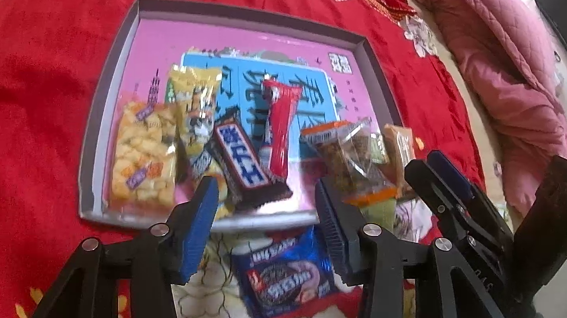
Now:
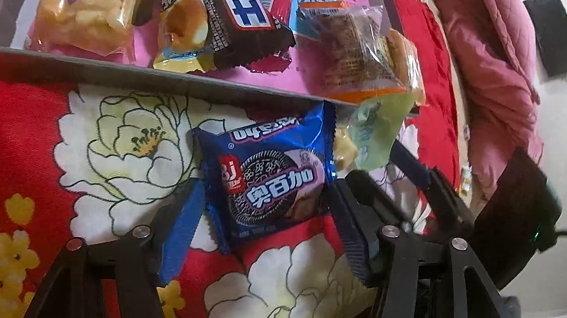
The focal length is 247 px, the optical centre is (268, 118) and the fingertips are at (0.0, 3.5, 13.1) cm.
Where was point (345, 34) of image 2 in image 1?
[335, 158]
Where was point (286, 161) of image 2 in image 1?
[290, 269]
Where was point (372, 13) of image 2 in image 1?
[359, 130]
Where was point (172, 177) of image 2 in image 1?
[218, 281]
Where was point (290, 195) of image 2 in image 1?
[296, 289]
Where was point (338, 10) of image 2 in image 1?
[331, 133]
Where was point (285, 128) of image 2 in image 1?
[286, 249]
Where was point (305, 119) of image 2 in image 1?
[300, 240]
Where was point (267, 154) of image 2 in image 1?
[276, 266]
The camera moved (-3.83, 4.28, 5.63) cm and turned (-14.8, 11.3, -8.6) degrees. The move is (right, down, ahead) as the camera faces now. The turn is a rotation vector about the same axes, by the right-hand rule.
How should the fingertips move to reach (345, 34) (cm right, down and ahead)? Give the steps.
In image 1: (335, 158)
Lens distortion: too large to triangulate
Depth by eye ~ 15.6 cm
Right of the camera ~ 5.2 cm
Down from the camera ~ -5.8 cm
Offset = (right, down, depth) - fingertips = (5.2, -5.8, 15.6) - (0.0, 3.5, 13.1) = (5.2, -9.3, 2.5) cm
Between the fingers? no
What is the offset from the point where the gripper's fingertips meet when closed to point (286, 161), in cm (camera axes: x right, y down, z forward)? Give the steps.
In image 1: (290, 269)
Lens distortion: large, but it mostly cancels out here
Without the rotation = (290, 269) rotated by (14.8, -11.3, 8.6) degrees = (225, 191)
Shift in x = 225 - 286 = -61 px
Pixels from centre = 225 - 268 = -43 px
Depth = (focal length * move right - pixels from centre * move ahead) / shift = (247 * (-3.83) - (-43) * 5.63) / (-61) = (-946.01 - (-242.09)) / (-61) = -703.92 / (-61) = 11.5 cm
Right of the camera = (x - centre x) * depth / focal length = (286 - 268) * 11.5 / 247 = 0.8 cm
Down from the camera = (y - centre y) * depth / focal length = (161 - 118) * 11.5 / 247 = 2.0 cm
Offset = (right, down, depth) - fingertips = (0.8, 2.0, 11.5) - (0.0, 3.5, 13.1) = (0.8, -1.5, -1.6) cm
Between the fingers? no
